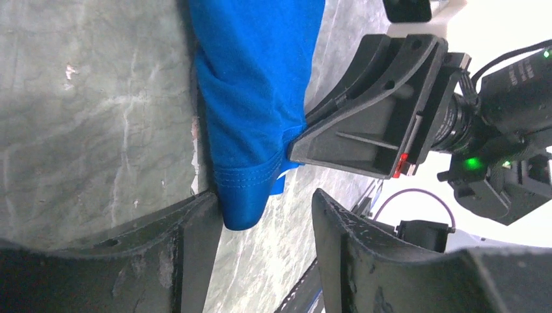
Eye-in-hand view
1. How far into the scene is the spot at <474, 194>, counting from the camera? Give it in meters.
0.260 m
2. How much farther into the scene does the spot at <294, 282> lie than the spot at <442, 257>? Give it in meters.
0.255 m
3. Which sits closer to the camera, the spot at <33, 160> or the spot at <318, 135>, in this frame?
the spot at <33, 160>
